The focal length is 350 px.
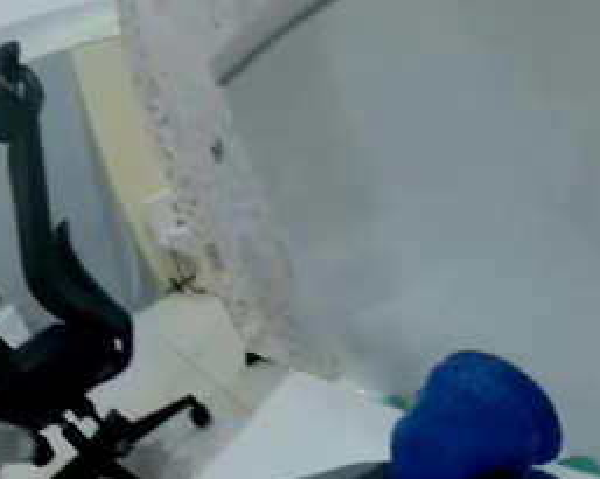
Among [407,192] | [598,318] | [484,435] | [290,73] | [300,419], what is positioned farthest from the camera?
[300,419]

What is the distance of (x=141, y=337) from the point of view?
201.1cm

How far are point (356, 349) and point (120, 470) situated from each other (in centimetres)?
84.3

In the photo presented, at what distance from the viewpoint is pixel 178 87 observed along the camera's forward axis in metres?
0.971

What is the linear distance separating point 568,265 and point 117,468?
104.7 cm

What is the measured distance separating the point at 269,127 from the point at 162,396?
1362 millimetres

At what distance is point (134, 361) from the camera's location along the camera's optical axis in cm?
176.6

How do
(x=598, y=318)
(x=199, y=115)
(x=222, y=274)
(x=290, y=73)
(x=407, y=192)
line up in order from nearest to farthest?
1. (x=598, y=318)
2. (x=407, y=192)
3. (x=290, y=73)
4. (x=199, y=115)
5. (x=222, y=274)

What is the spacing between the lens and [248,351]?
1311 millimetres

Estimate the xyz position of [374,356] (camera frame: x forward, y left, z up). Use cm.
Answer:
(28.8, -6.1, -10.0)

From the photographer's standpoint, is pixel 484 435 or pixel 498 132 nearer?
pixel 484 435

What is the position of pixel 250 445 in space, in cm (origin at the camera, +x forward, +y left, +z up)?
(27.7, 5.0, -16.8)

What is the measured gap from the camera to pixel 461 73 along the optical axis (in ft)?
0.446

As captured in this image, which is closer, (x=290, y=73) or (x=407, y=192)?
(x=407, y=192)

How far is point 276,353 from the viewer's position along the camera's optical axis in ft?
3.880

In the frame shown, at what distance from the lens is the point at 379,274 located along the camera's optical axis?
23.7cm

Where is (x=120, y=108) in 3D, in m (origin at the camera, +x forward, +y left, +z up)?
(2.263, 1.159, 0.821)

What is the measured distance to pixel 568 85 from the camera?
0.338ft

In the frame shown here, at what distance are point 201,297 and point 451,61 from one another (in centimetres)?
219.0

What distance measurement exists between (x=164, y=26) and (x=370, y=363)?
100.5 centimetres

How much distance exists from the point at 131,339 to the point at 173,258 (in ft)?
5.401

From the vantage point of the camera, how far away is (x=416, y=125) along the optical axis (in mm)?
165

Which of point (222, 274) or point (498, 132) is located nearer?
point (498, 132)
